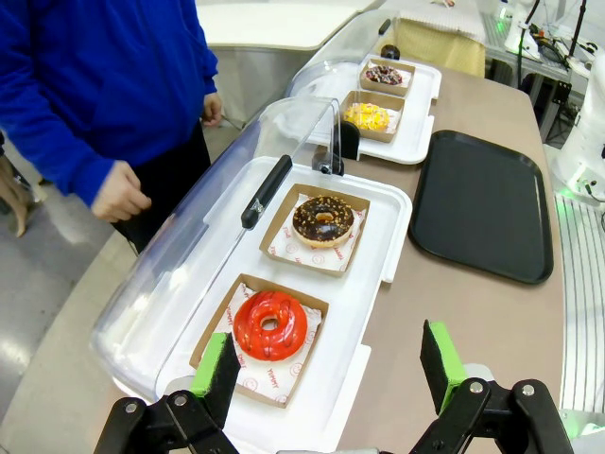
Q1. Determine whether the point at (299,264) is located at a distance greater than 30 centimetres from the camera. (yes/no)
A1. yes

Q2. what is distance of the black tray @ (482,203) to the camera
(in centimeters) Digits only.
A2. 56.6

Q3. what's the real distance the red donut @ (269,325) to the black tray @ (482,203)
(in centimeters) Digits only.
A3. 43.0

